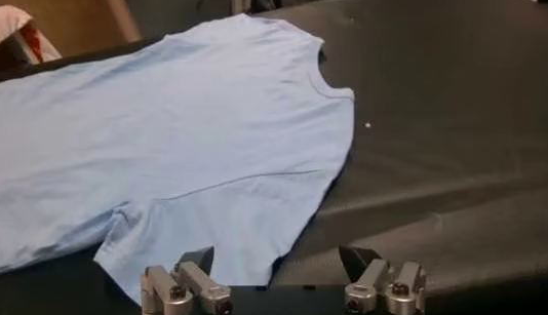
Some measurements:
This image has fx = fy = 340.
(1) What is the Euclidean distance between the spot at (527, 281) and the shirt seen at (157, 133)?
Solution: In the real scene, the spot at (527, 281) and the shirt seen at (157, 133) are separated by 36.8 centimeters, point to point.
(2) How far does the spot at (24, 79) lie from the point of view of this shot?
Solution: The distance from the camera to the spot at (24, 79) is 59.1 centimeters.
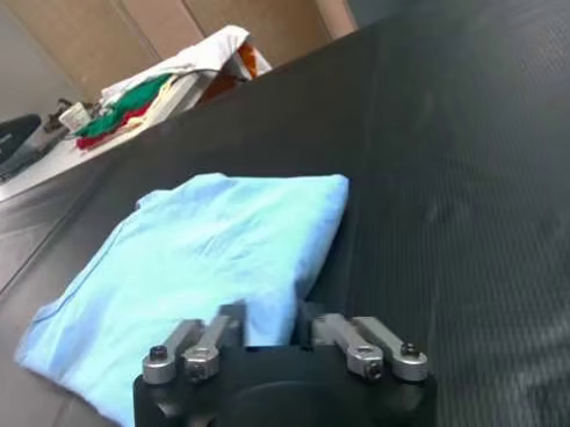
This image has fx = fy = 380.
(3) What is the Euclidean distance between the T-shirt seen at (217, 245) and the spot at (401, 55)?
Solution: In the real scene, the T-shirt seen at (217, 245) and the spot at (401, 55) are separated by 28.5 centimeters, point to point.
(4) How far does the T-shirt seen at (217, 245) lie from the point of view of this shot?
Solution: The distance from the camera to the T-shirt seen at (217, 245) is 29.4 centimeters.
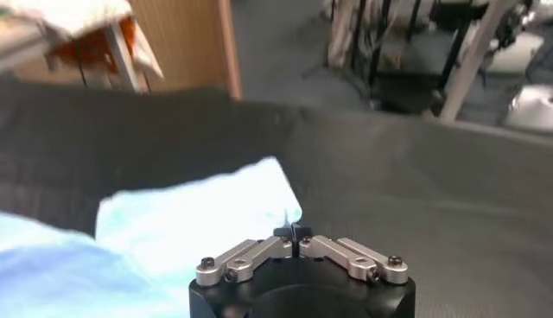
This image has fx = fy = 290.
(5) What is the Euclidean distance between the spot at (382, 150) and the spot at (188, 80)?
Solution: In the real scene, the spot at (382, 150) and the spot at (188, 80) are separated by 162.0 centimeters, point to point.
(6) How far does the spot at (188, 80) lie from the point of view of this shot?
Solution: The distance from the camera to the spot at (188, 80) is 173.1 centimeters.
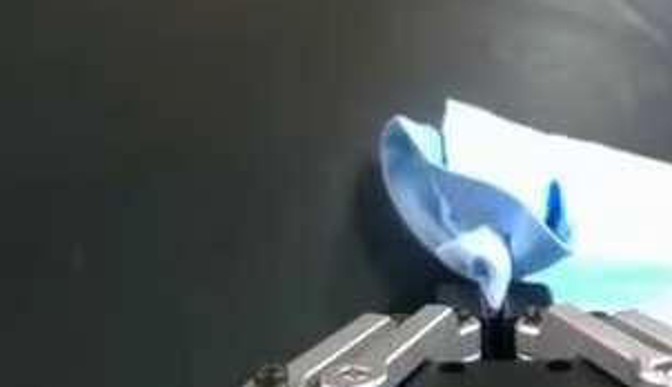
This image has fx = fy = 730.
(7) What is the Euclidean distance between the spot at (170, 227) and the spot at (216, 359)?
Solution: In the real scene, the spot at (170, 227) and the spot at (216, 359) are separated by 5.3 centimeters, point to point.
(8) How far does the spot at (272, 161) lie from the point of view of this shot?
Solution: The distance from the camera to the spot at (272, 161) is 27.5 centimeters.
